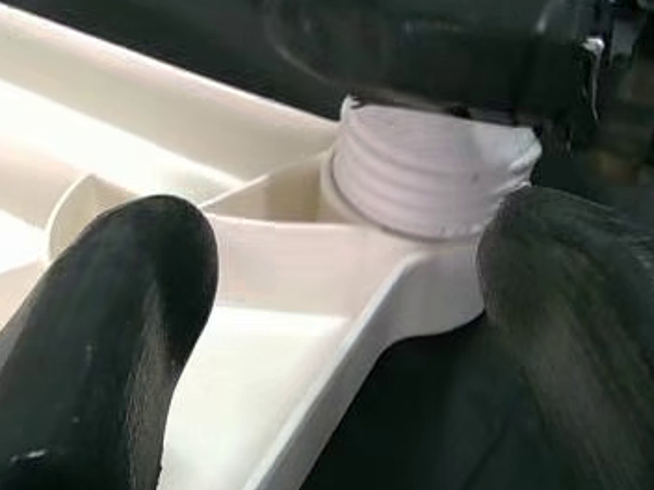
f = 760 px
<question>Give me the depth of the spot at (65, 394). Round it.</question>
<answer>6 centimetres</answer>
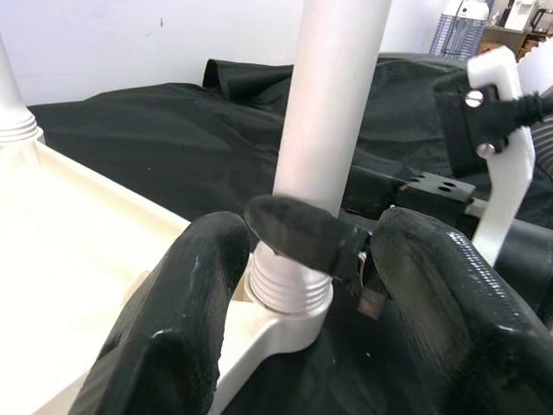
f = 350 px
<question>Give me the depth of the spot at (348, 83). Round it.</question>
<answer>16 centimetres</answer>
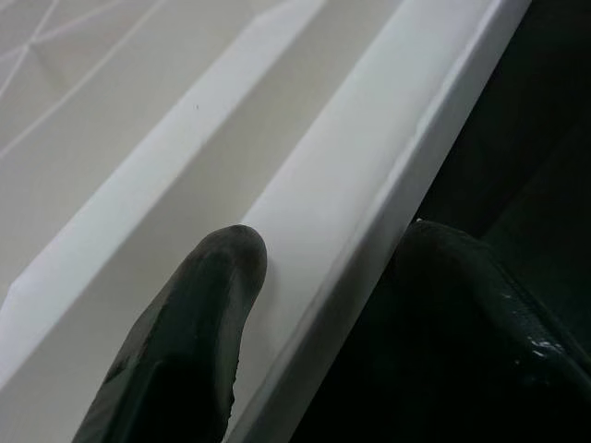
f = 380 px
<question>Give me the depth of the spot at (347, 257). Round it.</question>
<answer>9 centimetres</answer>
